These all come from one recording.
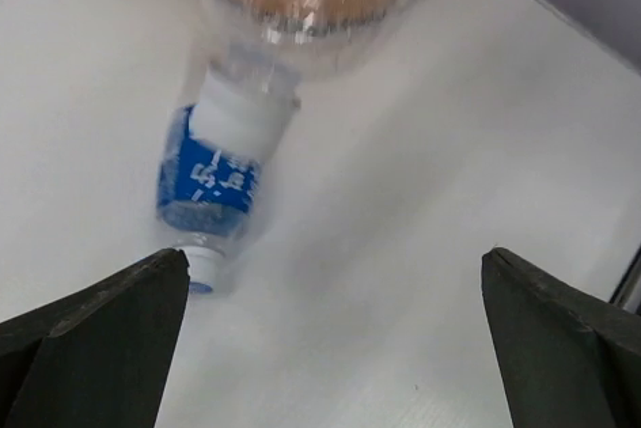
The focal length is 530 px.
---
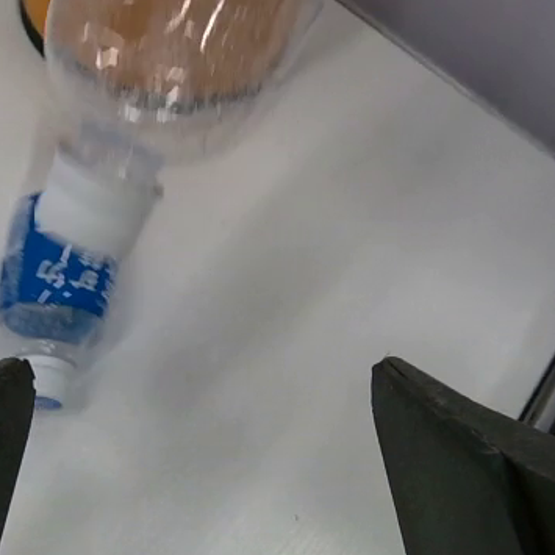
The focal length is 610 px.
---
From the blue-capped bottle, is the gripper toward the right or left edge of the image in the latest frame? Right.
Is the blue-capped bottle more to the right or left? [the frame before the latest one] Left.
